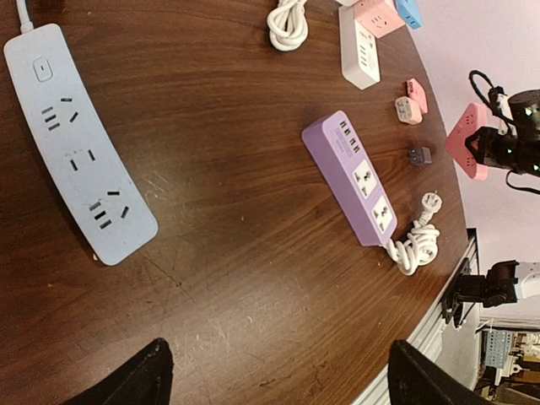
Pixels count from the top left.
For this image, determine the depth of the point at (119,241). Give it in cm.
15

For this image, determine the depth of the point at (326,140). Give it in cm.
27

For this image, determine the depth of the point at (475,116). Give it in cm.
41

For this image, determine the depth of the point at (72,138). Give it in cm.
14

For this image, determine the depth of the point at (485,91). Give it in cm.
53

